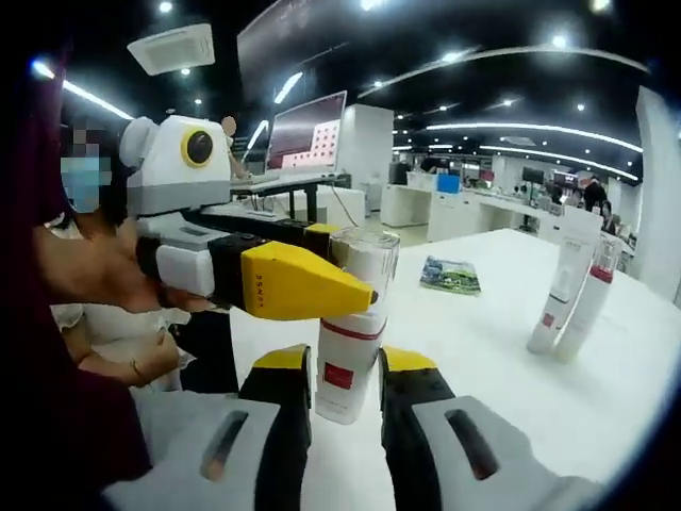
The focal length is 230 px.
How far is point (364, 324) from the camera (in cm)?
9.7
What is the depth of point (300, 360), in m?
0.093
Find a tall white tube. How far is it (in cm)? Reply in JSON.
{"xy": [365, 252], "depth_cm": 9.0}
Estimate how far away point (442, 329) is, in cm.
27.8
